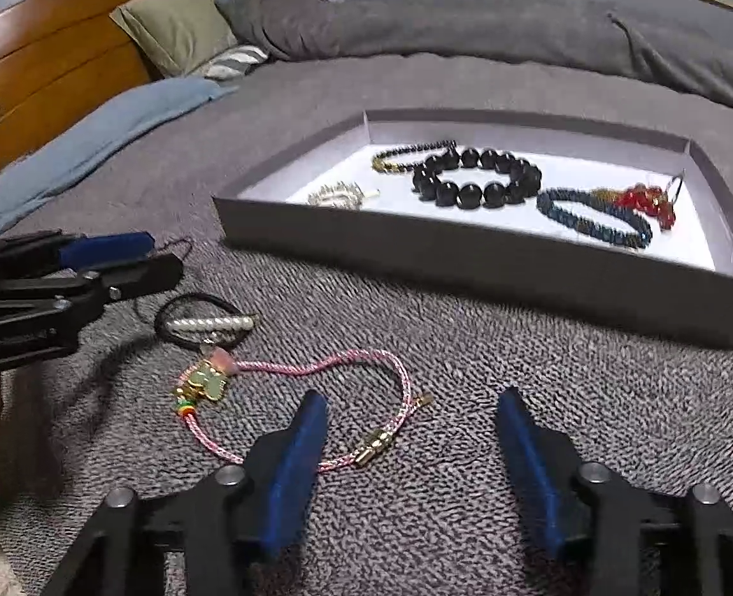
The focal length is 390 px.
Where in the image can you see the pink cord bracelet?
(404, 389)

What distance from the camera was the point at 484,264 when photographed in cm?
15.2

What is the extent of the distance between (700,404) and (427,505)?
103 mm

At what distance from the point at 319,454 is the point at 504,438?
5.4 cm

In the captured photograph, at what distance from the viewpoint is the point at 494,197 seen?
22.1 cm

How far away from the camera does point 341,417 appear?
0.426 feet

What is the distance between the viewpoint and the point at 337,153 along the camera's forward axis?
1.059 ft

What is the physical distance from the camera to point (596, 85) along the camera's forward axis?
46.3 centimetres

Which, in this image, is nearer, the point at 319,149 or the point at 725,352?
the point at 725,352

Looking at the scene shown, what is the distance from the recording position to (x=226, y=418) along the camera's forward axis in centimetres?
13.4

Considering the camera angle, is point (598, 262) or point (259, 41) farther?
point (259, 41)

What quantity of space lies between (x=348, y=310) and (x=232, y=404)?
2.55 inches

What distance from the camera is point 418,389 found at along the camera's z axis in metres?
0.13

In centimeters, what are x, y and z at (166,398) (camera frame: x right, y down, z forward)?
(-8.4, 4.1, 14.4)

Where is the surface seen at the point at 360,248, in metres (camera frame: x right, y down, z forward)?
(-0.003, -0.023, 0.183)

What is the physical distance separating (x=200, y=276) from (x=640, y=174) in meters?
0.31

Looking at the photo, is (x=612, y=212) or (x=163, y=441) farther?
(x=612, y=212)

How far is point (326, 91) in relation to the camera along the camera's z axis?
0.57 meters
